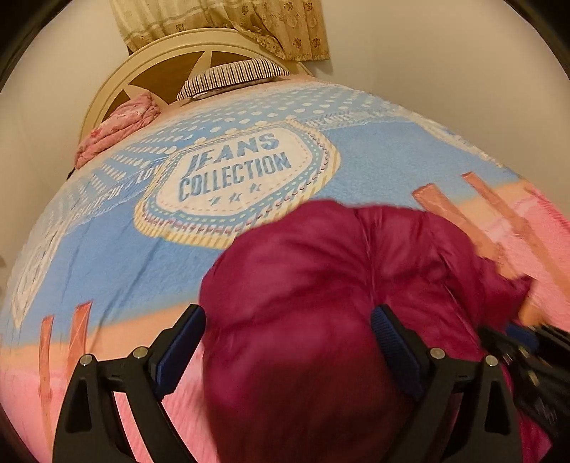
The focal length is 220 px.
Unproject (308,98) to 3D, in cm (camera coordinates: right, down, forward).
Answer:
(7.4, -48.6, 61.0)

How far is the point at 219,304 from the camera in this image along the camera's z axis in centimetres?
12.2

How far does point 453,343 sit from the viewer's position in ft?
0.310

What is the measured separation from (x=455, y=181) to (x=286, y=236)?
0.291m

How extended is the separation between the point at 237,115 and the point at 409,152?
1.590 ft

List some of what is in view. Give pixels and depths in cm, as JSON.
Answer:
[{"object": "magenta jacket", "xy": [321, 302], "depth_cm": 11.4}]

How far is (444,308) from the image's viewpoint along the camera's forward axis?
108 millimetres

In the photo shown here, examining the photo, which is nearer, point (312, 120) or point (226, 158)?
point (226, 158)

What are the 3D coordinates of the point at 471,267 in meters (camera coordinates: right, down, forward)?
(0.122, 0.015, 0.107)

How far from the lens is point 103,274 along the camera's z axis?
0.711 feet

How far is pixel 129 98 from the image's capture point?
1.003 m

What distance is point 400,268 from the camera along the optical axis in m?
0.126

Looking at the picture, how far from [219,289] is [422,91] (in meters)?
1.797

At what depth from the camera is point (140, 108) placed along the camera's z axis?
890 millimetres

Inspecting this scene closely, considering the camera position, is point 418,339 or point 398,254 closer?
point 418,339

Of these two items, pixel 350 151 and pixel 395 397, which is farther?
pixel 350 151

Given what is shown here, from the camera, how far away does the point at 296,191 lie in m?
0.266

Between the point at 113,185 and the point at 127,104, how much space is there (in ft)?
3.722
